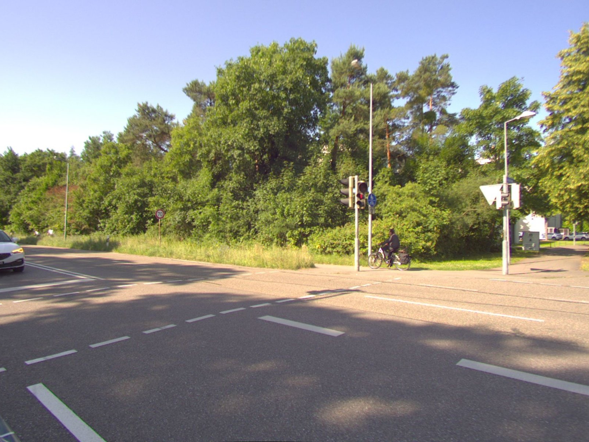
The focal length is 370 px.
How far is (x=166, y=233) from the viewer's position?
32.1 m

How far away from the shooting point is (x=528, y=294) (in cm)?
924

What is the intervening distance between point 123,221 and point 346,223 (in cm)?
2310

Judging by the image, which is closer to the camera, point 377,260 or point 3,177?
point 377,260

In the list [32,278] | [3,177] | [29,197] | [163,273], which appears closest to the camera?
[32,278]

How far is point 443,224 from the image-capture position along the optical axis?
65.2ft

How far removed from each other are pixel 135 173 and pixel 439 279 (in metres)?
30.0

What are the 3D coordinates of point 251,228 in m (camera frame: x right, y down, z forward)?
(-2.88, 0.48, 24.67)

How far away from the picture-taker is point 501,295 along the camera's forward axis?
29.2ft

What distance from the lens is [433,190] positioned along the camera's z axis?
21061mm

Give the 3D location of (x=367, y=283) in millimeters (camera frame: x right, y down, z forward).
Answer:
(2102, 1737, 10766)

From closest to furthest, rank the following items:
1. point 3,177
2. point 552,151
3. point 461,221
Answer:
point 461,221, point 552,151, point 3,177

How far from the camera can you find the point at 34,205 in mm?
48234

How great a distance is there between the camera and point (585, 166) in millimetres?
20461

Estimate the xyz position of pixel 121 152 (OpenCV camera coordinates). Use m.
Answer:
(-19.04, -7.29, 39.13)

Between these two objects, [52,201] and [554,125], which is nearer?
[554,125]

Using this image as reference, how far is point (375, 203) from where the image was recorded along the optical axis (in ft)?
55.8

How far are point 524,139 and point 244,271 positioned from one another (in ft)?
74.1

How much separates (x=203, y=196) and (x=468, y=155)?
2224 cm

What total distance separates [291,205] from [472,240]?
41.5ft

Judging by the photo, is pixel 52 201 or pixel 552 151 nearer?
pixel 552 151

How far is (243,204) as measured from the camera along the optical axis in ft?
84.3

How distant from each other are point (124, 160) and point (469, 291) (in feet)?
128
